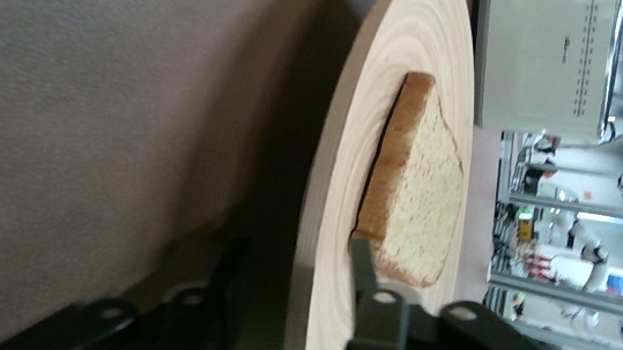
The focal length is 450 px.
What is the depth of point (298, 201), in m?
0.213
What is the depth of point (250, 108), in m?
0.171
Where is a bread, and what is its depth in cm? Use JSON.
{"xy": [413, 198], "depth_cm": 26.1}
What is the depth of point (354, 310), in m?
0.127
